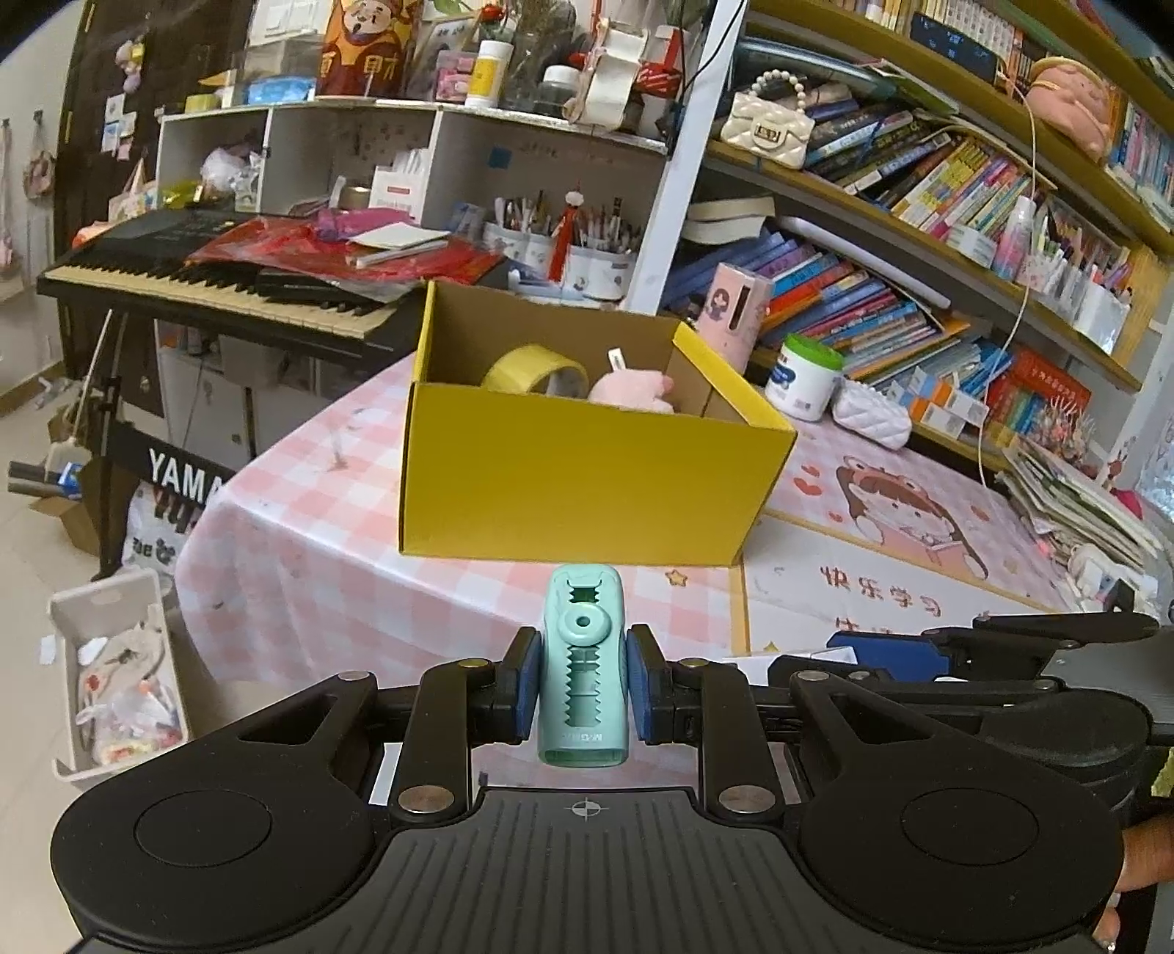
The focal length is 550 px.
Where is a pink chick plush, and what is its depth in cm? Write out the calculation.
Position in the image: (633, 389)
Opposite edges: (596, 383), (667, 393)
Apparent size = √((667 - 596)² + (393 - 383)²) = 72 px
Real size ≈ 6.2 cm
Distance from the camera = focal length × real size / apparent size = 550 × 6.2 / 72 = 47.4 cm
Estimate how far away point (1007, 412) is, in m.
0.847
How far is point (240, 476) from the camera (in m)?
0.345
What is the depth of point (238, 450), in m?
1.158
